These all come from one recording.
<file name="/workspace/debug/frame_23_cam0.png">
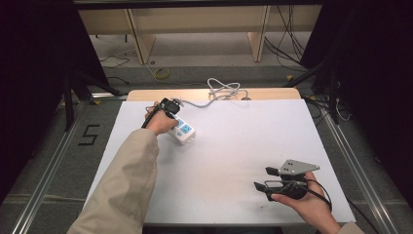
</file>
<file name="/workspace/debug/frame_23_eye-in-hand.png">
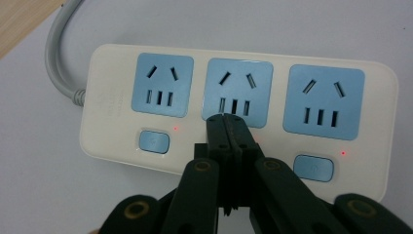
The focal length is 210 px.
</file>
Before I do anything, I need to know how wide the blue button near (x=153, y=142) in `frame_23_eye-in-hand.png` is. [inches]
0.4 inches
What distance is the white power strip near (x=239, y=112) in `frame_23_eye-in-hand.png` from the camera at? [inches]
4.3 inches
